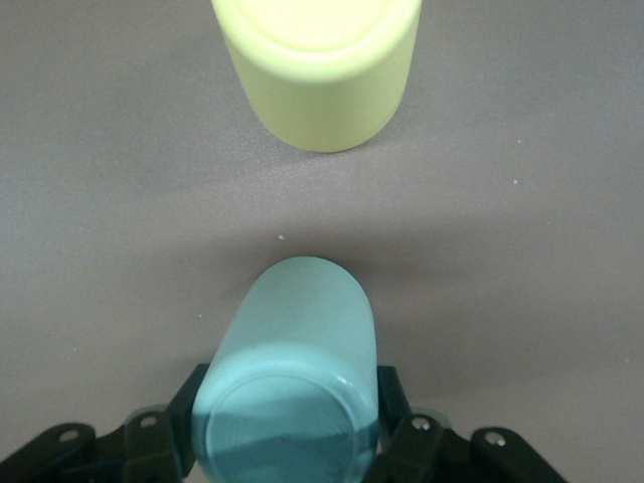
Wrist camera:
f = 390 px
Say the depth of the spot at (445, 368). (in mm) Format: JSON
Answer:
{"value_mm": 191}
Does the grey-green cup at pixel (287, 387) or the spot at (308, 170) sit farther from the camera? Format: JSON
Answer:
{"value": "spot at (308, 170)"}
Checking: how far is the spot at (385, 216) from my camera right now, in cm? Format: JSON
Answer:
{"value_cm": 18.4}
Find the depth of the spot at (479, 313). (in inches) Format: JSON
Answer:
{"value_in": 7.4}
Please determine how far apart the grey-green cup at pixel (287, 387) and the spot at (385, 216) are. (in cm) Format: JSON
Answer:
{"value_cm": 9.7}
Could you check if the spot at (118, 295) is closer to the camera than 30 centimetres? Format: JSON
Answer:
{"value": true}
